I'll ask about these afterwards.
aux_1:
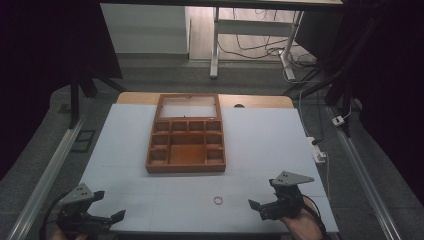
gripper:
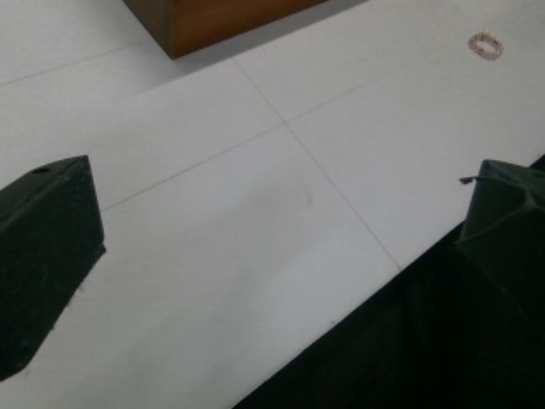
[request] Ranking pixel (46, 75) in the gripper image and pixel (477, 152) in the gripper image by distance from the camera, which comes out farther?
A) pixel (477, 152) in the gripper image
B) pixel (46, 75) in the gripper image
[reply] A
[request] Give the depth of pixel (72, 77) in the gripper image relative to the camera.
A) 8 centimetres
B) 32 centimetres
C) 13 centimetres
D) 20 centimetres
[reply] D
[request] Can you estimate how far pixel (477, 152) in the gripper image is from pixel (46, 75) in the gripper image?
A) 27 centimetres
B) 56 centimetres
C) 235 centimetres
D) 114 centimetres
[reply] A
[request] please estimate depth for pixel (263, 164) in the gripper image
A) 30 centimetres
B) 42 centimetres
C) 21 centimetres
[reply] C
